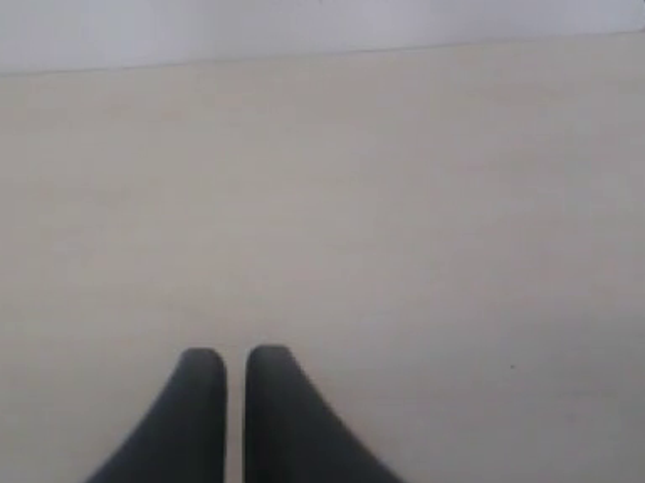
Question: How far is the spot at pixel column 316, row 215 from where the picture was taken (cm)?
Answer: 41.4

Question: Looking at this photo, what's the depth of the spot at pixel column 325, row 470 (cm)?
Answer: 8.2

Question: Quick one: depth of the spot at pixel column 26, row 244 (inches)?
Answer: 15.3

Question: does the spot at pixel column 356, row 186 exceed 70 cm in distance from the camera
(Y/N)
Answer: N

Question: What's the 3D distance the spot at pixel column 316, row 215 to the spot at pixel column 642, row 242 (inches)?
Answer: 5.9

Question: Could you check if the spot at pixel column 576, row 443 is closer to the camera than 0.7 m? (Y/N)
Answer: Y

